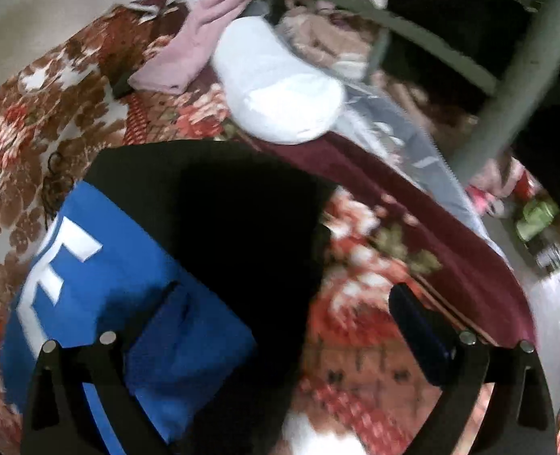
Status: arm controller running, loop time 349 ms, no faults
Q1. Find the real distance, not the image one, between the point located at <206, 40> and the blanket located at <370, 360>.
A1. The distance separating the point located at <206, 40> and the blanket located at <370, 360> is roughly 61.0 centimetres.

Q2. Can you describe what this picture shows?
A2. A black and blue piece of fabric with white lettering lies on floral-patterned bedding, with a rolled white item and other cloths nearby and dark gripper fingers at the bottom edge.

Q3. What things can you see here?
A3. Floral bedding, black and blue fabric, a white bundle, a pink cloth, metal rails, gripper fingers

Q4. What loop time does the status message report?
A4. 349 ms

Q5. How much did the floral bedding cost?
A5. I can't tell its price from the photo.

